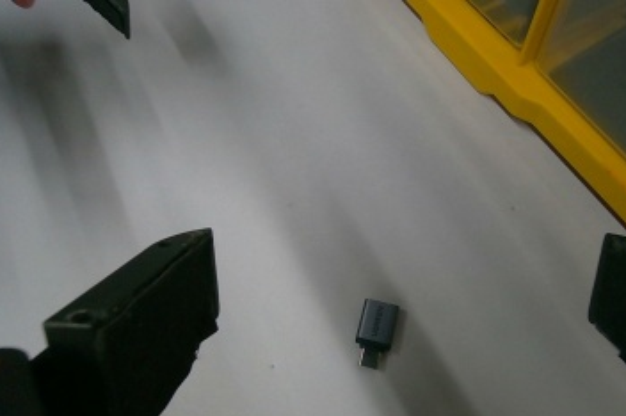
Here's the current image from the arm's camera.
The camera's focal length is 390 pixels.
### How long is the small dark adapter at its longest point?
Maybe 2.6 cm.

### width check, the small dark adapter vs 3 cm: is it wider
no

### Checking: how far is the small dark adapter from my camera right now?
Maybe 15.6 cm.

